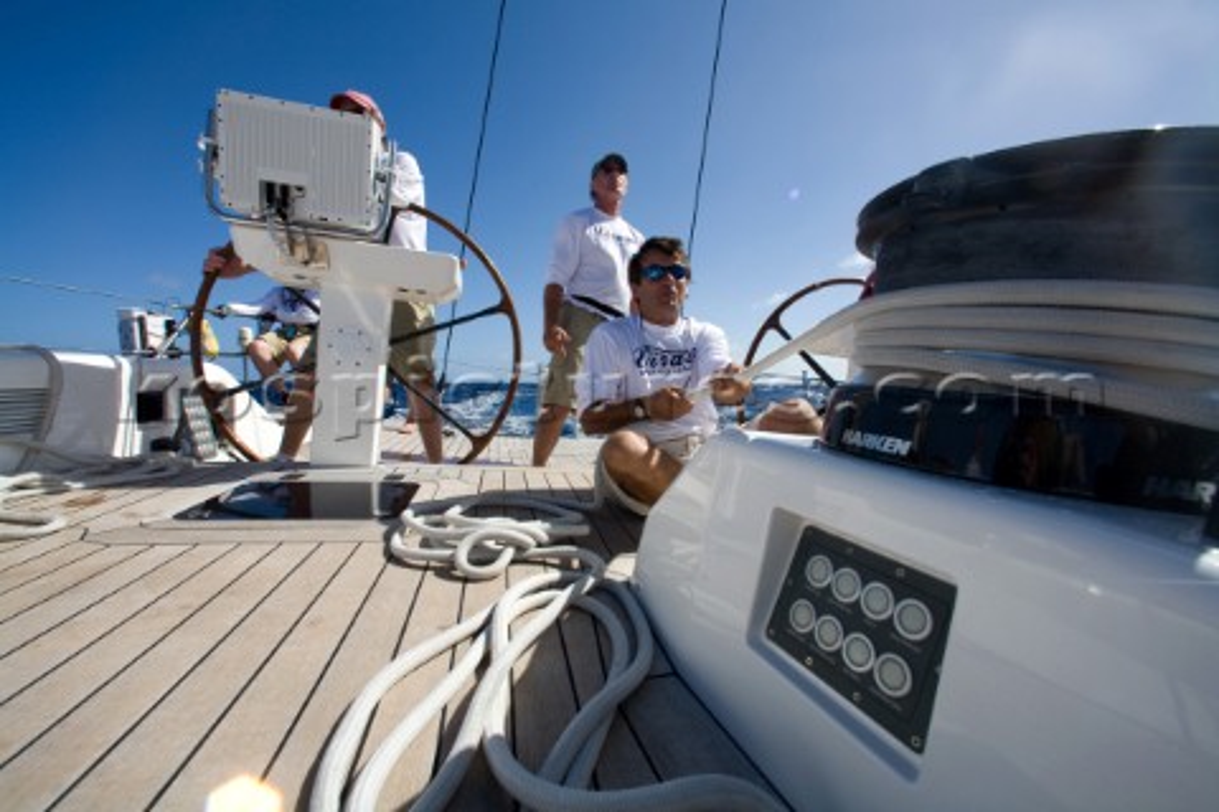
In this image, is the steering wheel at (445, 414) narrower than 0.74 meters?
=> no
the man wearing cap at (402, 310) vs the deck hatch at (308, 501), which is bigger irl
=> man wearing cap
How much is the width of the man wearing sunglasses at (582, 293)? Report lengths in m. Just the number.
=> 0.42
